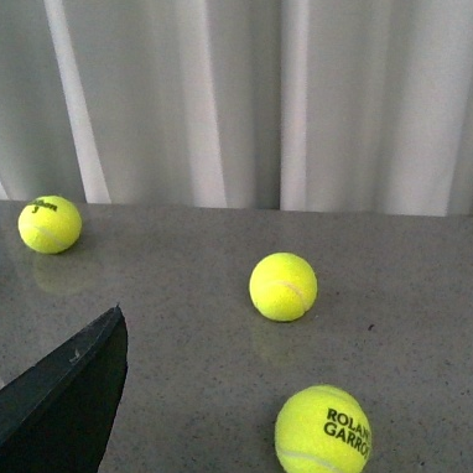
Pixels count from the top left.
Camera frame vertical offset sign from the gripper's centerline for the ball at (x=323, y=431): Down.
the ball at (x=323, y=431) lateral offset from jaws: Right: 0.02 meters.
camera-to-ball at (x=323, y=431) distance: 0.32 meters.
